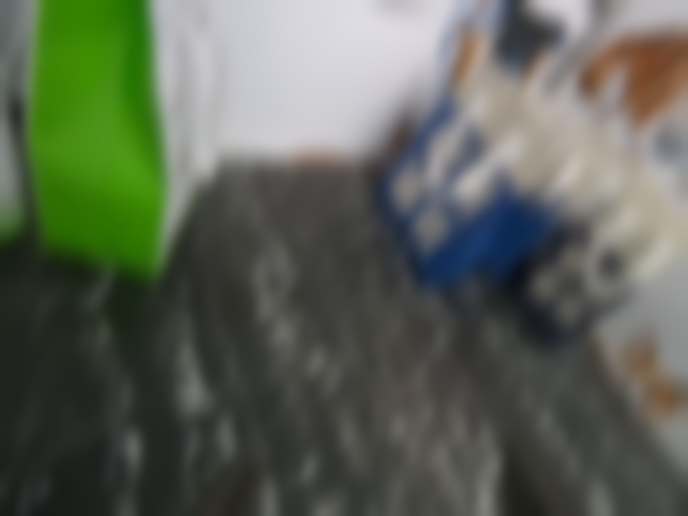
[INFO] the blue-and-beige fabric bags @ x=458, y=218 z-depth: 50.2 cm.
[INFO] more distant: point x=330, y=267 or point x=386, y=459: Point x=330, y=267.
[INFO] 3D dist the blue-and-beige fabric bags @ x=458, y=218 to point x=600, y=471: 41.5 cm.
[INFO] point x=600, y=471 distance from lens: 50.1 cm.
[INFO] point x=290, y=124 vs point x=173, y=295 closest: Point x=173, y=295.
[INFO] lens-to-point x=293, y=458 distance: 34.8 cm.
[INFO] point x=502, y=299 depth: 63.0 cm.
